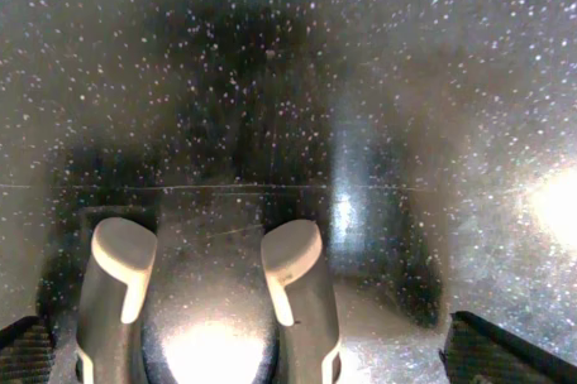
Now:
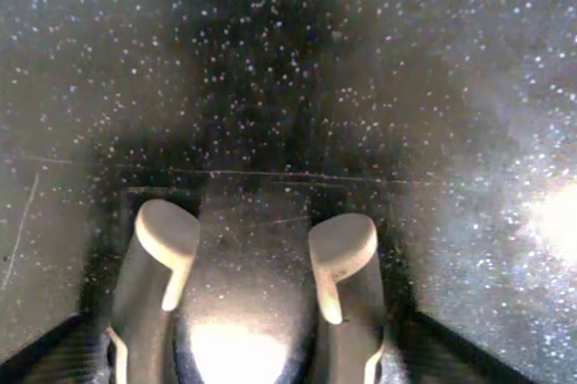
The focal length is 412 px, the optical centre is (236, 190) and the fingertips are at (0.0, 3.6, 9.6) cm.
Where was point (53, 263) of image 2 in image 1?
[20, 284]
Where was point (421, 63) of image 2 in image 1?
[353, 75]
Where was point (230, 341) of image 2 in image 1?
[200, 349]
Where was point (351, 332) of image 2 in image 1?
[304, 333]
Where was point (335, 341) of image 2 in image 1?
[291, 342]
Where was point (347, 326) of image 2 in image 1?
[299, 327]
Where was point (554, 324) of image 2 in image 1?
[505, 311]
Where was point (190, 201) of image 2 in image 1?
[147, 217]
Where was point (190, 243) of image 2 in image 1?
[144, 258]
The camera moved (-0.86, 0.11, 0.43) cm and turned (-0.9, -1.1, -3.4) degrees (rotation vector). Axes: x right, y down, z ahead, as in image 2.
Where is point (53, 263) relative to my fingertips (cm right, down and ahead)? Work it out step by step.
Match in image 1: (20, 284)
Lens distortion: small
Without the rotation = (20, 284) rotated by (0.9, 1.1, 3.4) degrees = (26, 264)
Parallax in x = 26 - 53 = -27 px
Pixels from centre = 26 - 236 = -210 px
Depth = (focal length * move right - pixels from centre * move ahead) / parallax = (412 * (-0.86) - (-210) * 0.43) / (-27) = (-354.32 - (-90.3)) / (-27) = -264.02 / (-27) = 9.8 cm
Right of the camera = (x - centre x) * depth / focal length = (53 - 236) * 9.8 / 412 = -4.4 cm
Down from the camera = (y - centre y) * depth / focal length = (263 - 190) * 9.8 / 412 = 1.7 cm
From the fingertips = (right, down, depth) - fingertips = (-4.4, 1.7, 9.8) - (0.0, 3.6, 9.6) = (-4.4, -1.9, 0.2) cm
Between the fingers? maybe
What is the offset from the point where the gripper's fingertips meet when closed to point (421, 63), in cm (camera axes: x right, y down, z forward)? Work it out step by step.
Match in image 1: (353, 75)
Lens distortion: small
Without the rotation = (353, 75) rotated by (0.9, 1.1, 3.4) degrees = (369, 75)
Parallax in x = 369 - 421 = -52 px
Pixels from centre = 369 - 236 = 133 px
Depth = (focal length * move right - pixels from centre * move ahead) / parallax = (412 * (-0.86) - 133 * 0.43) / (-52) = (-354.32 - 57.19) / (-52) = -411.51 / (-52) = 7.9 cm
Right of the camera = (x - centre x) * depth / focal length = (421 - 236) * 7.9 / 412 = 3.5 cm
Down from the camera = (y - centre y) * depth / focal length = (63 - 190) * 7.9 / 412 = -2.4 cm
From the fingertips = (right, down, depth) - fingertips = (3.5, -2.4, 7.9) - (0.0, 3.6, 9.6) = (3.5, -6.0, -1.7) cm
Between the fingers? no
